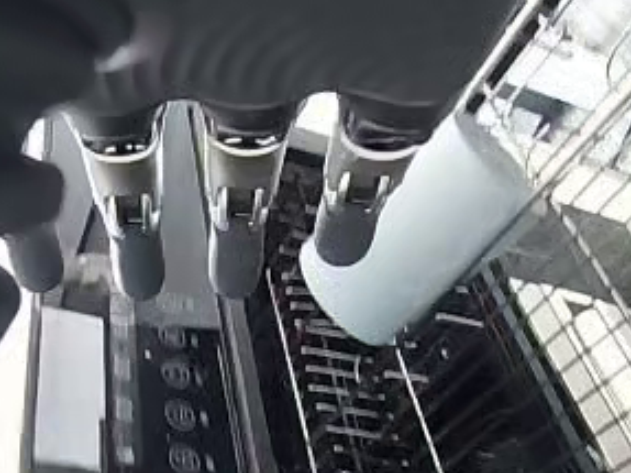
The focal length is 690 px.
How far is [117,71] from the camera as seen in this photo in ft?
0.26

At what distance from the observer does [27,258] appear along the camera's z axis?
0.15m

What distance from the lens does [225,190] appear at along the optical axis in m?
0.17

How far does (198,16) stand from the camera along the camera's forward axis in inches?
2.94

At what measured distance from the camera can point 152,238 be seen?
0.580 ft

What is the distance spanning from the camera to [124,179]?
15.6 centimetres

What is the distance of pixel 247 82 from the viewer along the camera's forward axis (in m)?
0.09

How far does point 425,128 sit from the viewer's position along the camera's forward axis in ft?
0.44
